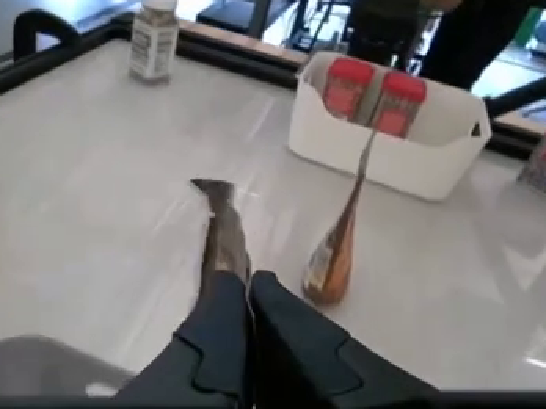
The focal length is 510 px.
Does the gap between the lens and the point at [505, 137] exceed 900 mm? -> No.
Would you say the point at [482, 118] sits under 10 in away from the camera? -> No.
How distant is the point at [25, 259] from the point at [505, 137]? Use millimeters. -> Approximately 616 mm.
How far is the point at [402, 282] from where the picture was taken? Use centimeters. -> Approximately 43.4 cm.
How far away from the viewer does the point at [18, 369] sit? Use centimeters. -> Approximately 19.9 cm.
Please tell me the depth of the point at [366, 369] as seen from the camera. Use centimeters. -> Approximately 6.6 cm.
